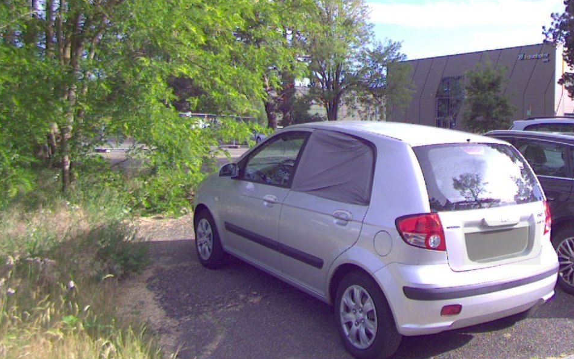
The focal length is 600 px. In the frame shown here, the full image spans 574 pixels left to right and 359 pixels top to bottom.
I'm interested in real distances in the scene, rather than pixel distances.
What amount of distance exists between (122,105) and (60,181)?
8.56 feet

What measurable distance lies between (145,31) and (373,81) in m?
41.1

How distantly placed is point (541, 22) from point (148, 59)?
922 inches

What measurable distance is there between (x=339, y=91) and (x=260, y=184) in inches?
1756

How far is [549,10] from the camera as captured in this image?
25.5 m

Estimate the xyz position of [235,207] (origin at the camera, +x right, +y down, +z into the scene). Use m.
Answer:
(-0.44, 0.23, 5.33)

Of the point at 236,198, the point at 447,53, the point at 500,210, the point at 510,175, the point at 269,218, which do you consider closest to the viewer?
the point at 500,210

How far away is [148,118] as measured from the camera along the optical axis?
6171mm

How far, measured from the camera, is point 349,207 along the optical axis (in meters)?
4.00

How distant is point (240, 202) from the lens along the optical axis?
17.1 ft

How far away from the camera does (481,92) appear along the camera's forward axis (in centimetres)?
4899

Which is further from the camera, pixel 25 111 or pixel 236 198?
pixel 25 111

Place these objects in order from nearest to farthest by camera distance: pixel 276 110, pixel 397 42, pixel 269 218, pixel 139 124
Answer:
pixel 269 218, pixel 139 124, pixel 397 42, pixel 276 110

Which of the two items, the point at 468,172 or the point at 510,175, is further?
the point at 468,172

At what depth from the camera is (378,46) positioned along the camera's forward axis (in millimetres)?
44653

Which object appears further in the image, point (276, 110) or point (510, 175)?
point (276, 110)

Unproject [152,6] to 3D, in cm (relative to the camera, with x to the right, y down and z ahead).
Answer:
(-133, -166, 598)

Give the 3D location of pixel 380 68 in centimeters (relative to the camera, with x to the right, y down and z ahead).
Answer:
(763, -860, 4714)

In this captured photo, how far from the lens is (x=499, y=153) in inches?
170

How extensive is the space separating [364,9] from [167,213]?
4046cm

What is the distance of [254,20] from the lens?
32.7ft

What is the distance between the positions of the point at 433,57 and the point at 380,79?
98.1ft

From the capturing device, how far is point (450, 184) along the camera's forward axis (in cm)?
426
